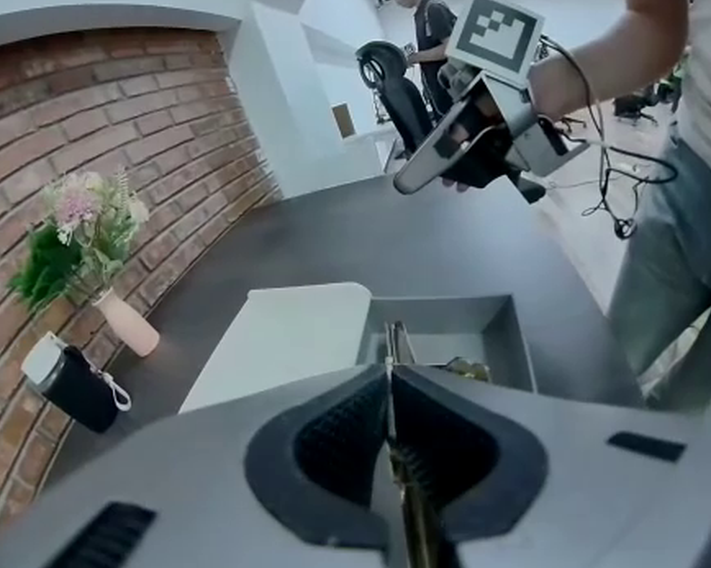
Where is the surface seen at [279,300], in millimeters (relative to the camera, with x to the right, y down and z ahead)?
(-76, 17, 248)

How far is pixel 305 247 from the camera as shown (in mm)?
478

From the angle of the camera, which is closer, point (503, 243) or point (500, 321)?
point (500, 321)

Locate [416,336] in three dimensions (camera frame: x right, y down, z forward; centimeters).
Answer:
(6.0, 5.4, 24.3)

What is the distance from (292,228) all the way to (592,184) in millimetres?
2113

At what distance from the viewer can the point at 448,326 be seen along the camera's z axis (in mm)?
224

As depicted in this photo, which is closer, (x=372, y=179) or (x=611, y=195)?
(x=372, y=179)

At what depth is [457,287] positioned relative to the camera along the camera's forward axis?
0.280m

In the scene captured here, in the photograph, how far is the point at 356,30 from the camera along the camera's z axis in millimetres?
1610

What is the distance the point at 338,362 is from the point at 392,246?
0.245 m

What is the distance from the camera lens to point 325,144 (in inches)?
39.46

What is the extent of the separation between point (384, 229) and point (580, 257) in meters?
1.200

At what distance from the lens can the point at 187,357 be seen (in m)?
0.355

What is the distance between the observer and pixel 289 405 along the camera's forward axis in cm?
7.8

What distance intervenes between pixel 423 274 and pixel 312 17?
1.608m

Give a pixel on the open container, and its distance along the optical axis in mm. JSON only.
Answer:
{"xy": [454, 310], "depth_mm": 207}

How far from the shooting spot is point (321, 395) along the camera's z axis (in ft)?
0.280

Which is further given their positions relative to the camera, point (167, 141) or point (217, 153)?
point (217, 153)
